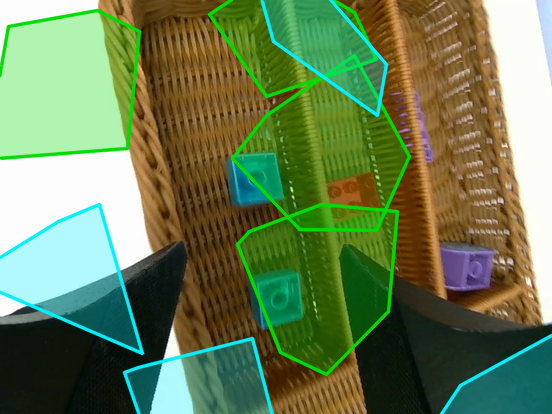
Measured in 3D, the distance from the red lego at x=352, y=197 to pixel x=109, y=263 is 0.177 m.
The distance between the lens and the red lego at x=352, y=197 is 0.258 m.
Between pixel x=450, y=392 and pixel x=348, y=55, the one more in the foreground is pixel x=450, y=392.
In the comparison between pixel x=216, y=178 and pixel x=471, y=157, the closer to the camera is pixel x=216, y=178.
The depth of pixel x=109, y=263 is 0.217 m.
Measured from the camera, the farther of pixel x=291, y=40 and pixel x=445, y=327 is pixel x=291, y=40.
